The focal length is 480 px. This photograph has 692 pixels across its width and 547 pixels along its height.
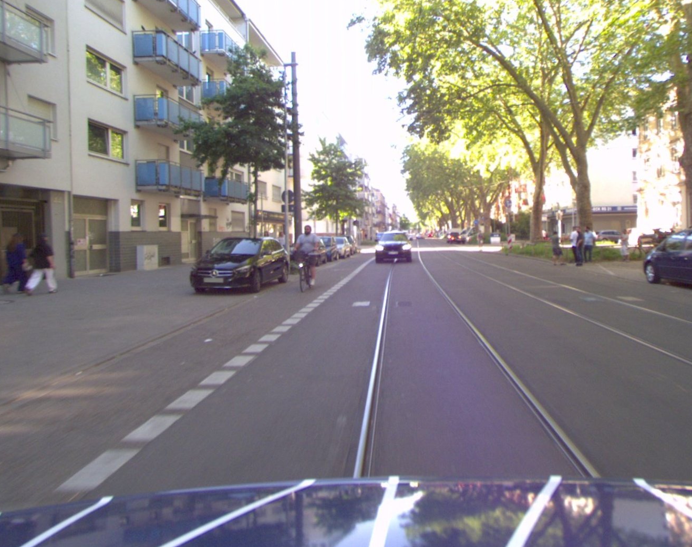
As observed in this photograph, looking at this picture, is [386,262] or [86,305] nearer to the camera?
[86,305]

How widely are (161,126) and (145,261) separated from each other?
5779 millimetres

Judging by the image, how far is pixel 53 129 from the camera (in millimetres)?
16469

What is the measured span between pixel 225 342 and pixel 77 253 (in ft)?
43.5

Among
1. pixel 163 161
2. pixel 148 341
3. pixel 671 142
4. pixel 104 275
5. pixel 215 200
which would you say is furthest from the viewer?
pixel 671 142

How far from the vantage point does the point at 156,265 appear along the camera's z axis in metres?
22.3

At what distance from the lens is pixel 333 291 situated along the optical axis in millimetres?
14352

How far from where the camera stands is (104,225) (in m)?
20.3

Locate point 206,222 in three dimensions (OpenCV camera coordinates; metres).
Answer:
(-7.68, -3.00, 27.87)

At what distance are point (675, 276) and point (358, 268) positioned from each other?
45.7ft

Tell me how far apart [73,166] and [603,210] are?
173 ft

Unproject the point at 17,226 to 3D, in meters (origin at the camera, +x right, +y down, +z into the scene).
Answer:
(-11.04, -1.68, 17.50)

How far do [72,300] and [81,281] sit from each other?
500cm

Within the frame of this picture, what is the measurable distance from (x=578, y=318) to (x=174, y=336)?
7.47m

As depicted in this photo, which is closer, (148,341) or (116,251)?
(148,341)

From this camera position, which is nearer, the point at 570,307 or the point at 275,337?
the point at 275,337

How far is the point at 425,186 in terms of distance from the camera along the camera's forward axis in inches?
2628

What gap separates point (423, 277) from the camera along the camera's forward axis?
60.2 ft

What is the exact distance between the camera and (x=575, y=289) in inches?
533

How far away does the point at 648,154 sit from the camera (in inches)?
1505

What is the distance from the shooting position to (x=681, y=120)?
1524cm

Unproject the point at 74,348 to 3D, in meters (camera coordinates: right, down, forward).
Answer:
(-4.11, 1.11, 7.98)

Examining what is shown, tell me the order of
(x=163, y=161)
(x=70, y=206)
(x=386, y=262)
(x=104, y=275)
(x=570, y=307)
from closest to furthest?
(x=570, y=307) → (x=70, y=206) → (x=104, y=275) → (x=163, y=161) → (x=386, y=262)
